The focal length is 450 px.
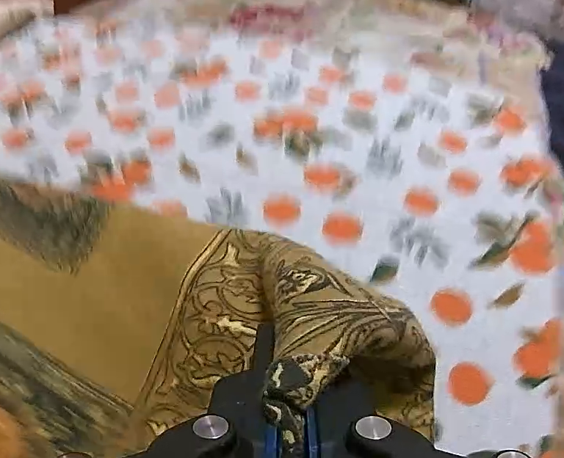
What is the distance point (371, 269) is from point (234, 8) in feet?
3.63

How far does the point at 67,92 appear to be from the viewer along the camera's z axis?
0.32m

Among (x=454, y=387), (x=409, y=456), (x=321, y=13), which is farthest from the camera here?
(x=321, y=13)

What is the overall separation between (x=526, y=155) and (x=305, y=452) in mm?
261

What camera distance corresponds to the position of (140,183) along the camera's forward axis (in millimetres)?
248

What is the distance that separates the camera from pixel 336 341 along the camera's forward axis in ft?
0.33

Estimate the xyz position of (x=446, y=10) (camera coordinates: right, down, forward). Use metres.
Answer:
(0.489, -0.649, 1.177)

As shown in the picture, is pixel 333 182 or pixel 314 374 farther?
pixel 333 182

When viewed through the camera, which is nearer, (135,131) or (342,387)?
(342,387)

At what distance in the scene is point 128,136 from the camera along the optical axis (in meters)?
0.28

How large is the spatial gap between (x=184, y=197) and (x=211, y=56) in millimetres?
159

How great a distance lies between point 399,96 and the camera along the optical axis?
11.95 inches

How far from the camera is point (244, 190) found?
244mm

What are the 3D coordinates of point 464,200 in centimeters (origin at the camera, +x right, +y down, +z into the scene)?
(10.1, -1.6, 23.8)

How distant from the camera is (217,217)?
23.1cm

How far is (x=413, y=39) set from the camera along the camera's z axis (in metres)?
1.01

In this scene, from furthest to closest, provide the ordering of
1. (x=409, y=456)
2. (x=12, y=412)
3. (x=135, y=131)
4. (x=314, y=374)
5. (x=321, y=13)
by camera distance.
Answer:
(x=321, y=13)
(x=135, y=131)
(x=12, y=412)
(x=314, y=374)
(x=409, y=456)

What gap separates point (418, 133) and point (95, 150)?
20.4cm

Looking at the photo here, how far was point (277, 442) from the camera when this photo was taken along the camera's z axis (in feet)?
0.25

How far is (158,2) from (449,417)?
128.1 cm

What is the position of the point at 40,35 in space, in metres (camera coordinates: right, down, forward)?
(-0.257, -0.204, 0.400)

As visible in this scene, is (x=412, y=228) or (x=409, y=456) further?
(x=412, y=228)

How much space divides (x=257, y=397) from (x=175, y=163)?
19.5 centimetres
